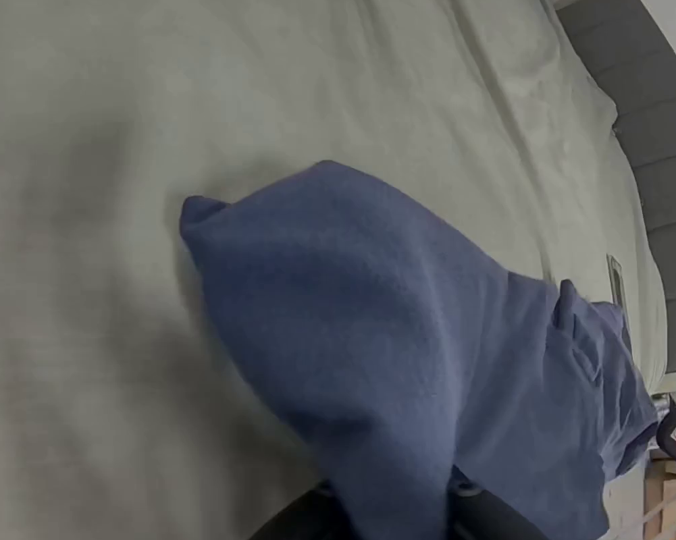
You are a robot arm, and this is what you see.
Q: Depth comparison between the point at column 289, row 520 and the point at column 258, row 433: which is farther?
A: the point at column 258, row 433
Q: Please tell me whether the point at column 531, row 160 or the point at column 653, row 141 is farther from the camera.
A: the point at column 653, row 141
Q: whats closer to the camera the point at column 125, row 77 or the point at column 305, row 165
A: the point at column 125, row 77
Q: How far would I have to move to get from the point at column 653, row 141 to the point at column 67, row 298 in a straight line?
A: 104.8 centimetres
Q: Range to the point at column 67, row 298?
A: 7.7 centimetres
